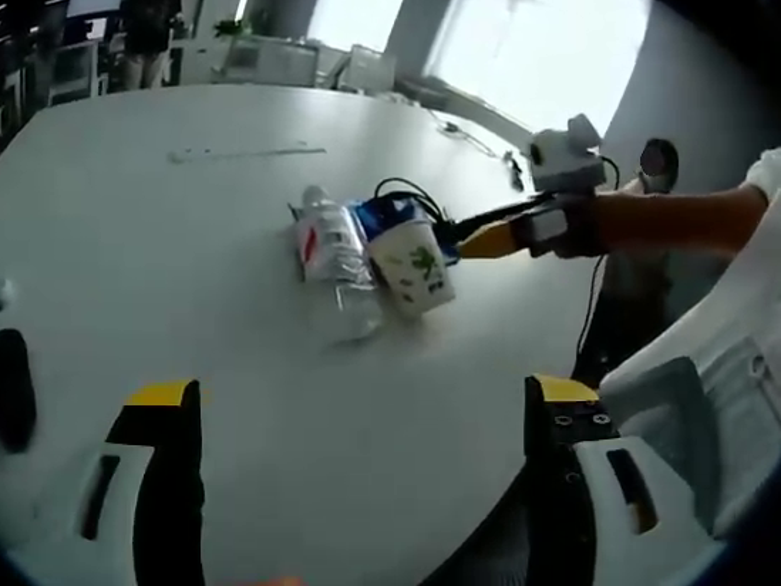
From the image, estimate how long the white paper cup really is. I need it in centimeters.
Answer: 8.0 cm
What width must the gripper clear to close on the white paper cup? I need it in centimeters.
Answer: 5.7 cm
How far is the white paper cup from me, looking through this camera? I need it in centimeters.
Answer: 26.9 cm
